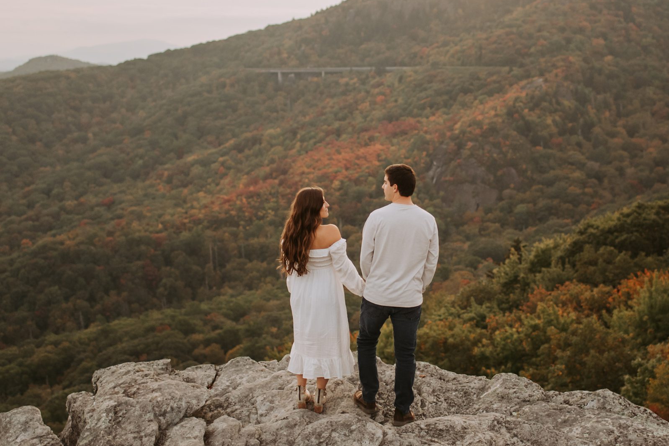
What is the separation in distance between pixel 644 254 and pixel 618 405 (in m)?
18.2

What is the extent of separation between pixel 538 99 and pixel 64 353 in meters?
50.1

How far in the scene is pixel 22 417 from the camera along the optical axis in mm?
6147

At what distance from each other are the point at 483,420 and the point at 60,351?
138 feet

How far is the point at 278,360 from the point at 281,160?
210ft

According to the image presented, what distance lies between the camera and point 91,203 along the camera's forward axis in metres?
74.9

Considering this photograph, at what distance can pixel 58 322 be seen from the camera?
50.8 meters

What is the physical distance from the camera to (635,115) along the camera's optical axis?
62038 millimetres

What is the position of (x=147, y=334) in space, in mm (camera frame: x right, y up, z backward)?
(-13045, -7786, -42969)

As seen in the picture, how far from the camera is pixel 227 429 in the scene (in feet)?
20.2

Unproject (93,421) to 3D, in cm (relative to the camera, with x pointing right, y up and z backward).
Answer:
(-237, -196, -612)

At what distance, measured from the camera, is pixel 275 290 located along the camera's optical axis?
50290mm

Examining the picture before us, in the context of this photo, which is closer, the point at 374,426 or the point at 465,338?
the point at 374,426

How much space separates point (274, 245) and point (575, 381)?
47237 mm

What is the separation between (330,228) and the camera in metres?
5.78

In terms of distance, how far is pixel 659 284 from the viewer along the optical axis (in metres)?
14.9

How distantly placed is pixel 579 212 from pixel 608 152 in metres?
11.3

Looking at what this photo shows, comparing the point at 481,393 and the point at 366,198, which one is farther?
the point at 366,198

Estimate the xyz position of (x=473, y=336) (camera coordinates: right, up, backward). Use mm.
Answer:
(3334, -2706, -14070)

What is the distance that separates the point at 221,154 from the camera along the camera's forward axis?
79.5 meters

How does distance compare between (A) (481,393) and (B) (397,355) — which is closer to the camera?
(B) (397,355)

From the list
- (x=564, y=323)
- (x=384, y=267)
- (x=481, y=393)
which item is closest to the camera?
(x=384, y=267)

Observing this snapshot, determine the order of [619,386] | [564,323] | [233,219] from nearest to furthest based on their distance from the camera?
[619,386] < [564,323] < [233,219]
